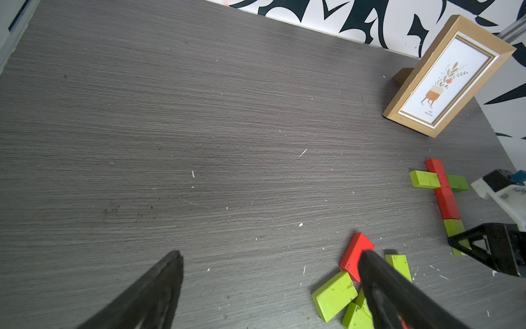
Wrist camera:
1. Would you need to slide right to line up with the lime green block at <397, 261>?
Yes.
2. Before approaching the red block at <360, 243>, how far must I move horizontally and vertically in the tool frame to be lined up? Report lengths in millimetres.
The in-plane displacement from the gripper axis to the red block at <360, 243> amounts to 143 mm right and 151 mm down.
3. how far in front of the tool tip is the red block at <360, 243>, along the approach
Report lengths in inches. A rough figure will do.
5 in in the pointing direction.
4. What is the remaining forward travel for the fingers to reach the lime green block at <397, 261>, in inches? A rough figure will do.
5 in along the approach axis.
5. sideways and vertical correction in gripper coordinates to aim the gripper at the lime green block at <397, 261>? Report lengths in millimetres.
The alignment correction needed for the lime green block at <397, 261> in the gripper's frame is 205 mm right and 179 mm down.
